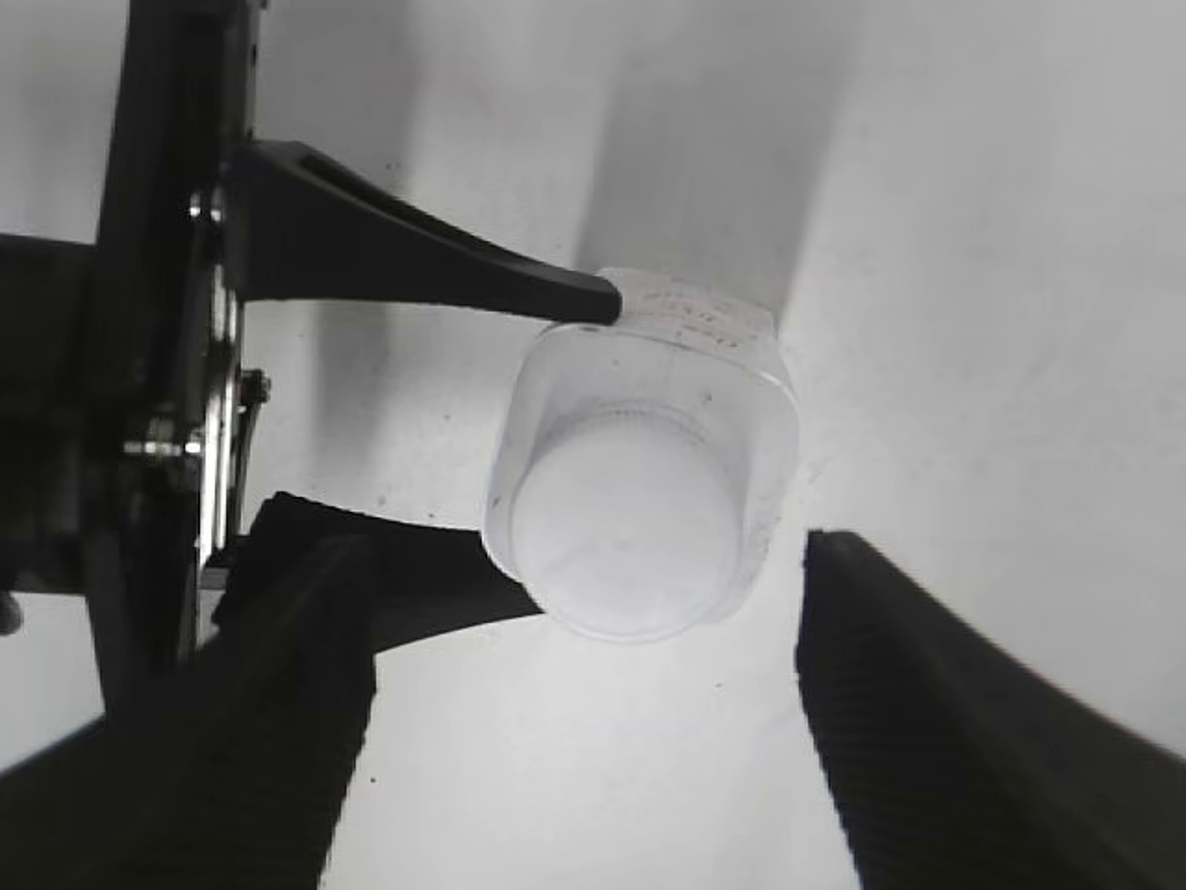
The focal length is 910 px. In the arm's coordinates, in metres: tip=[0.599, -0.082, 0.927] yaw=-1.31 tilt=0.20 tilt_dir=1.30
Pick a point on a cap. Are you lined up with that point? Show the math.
Cap: at (619, 525)
Going straight down, the gripper lands at: (610, 530)
Gap right in the image ≈ 0.001 m
Gap up in the image ≈ 0.001 m
Image right, in the arm's axes = (cos(yaw), sin(yaw)) = (cos(-1.31), sin(-1.31)) = (0.258, -0.966)
Image up, in the arm's axes = (-sin(yaw), cos(yaw)) = (0.966, 0.258)
Move = gap right · image right + gap up · image up = 0.001 · (0.258, -0.966) + 0.001 · (0.966, 0.258) = (0.001, -0.001) m
Goal = tip + move = (0.599, -0.082) + (0.001, -0.001) = (0.600, -0.083) m
Length of the move = √(0.001² + (-0.001)²) = 0.001 m
Lined up (within 0.02 m)? 0.001 < 0.02, so yes
